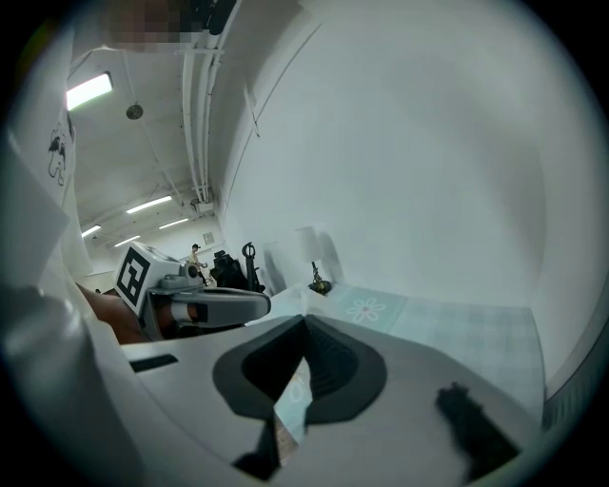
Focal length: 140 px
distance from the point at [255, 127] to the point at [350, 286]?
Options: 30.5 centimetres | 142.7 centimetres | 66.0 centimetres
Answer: 142.7 centimetres
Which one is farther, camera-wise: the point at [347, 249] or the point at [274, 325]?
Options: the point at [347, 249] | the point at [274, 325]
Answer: the point at [347, 249]
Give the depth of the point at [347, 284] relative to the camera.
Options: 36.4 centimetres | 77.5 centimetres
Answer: 77.5 centimetres
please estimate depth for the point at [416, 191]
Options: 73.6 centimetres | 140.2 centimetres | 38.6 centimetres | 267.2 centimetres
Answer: 38.6 centimetres
